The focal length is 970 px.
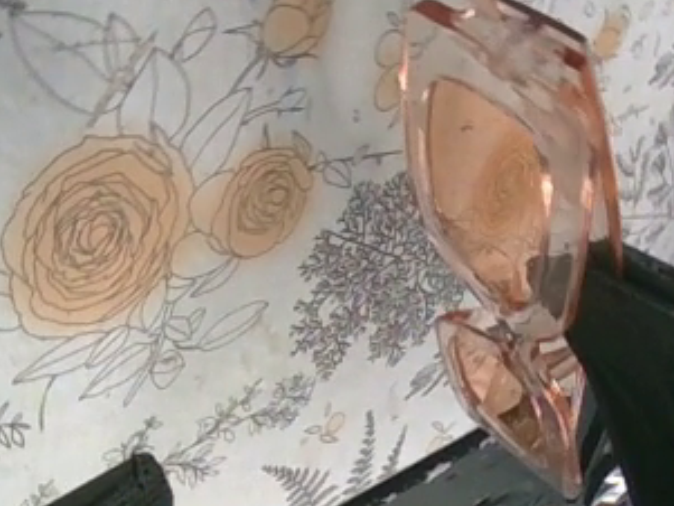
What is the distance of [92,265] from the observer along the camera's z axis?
0.611 ft

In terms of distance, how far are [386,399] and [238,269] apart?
97 millimetres

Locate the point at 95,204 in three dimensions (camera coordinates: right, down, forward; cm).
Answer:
(-4.2, -0.8, 18.0)

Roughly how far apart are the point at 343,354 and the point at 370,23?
0.306ft

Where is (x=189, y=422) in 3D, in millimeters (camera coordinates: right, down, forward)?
(-34, 40, 229)

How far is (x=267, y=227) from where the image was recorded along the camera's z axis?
0.218 meters

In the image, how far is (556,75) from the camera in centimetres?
15.4

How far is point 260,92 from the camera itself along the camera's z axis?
0.199 metres

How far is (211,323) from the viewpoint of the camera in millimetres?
218

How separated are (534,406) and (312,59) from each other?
100mm

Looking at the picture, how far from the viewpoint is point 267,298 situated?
0.754 ft

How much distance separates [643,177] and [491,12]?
0.237 meters

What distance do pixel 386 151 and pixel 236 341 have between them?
5.8cm

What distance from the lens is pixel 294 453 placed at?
0.271 metres

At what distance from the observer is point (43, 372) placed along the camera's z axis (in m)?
0.188

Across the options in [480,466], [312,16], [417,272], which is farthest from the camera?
[480,466]

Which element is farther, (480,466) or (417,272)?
(480,466)

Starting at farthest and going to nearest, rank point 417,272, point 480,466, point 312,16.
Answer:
point 480,466 → point 417,272 → point 312,16

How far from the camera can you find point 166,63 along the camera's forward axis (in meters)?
0.178

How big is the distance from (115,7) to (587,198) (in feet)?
0.274

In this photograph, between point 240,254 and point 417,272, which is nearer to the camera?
point 240,254

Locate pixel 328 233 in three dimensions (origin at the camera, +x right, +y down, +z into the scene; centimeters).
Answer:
(-0.1, -0.4, 23.6)
